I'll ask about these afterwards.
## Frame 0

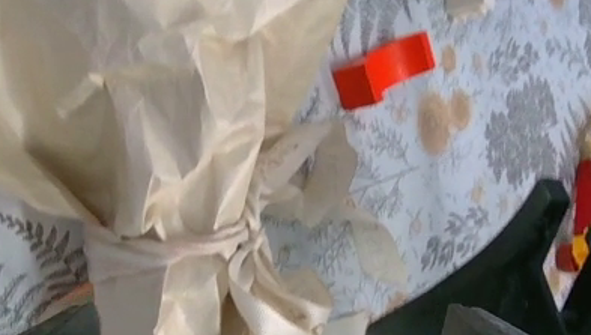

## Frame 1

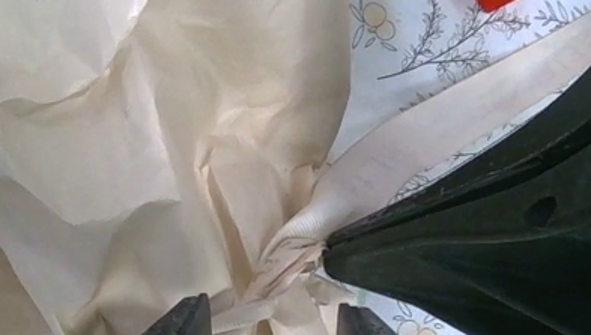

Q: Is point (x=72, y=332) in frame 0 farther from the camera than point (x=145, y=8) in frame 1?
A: No.
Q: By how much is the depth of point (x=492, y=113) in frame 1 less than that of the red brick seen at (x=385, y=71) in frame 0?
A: 13.6cm.
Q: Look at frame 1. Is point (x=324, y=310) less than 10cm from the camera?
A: No.
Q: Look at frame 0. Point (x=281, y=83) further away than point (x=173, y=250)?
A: Yes.
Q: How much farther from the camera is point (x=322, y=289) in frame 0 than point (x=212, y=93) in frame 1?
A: 7.1cm.
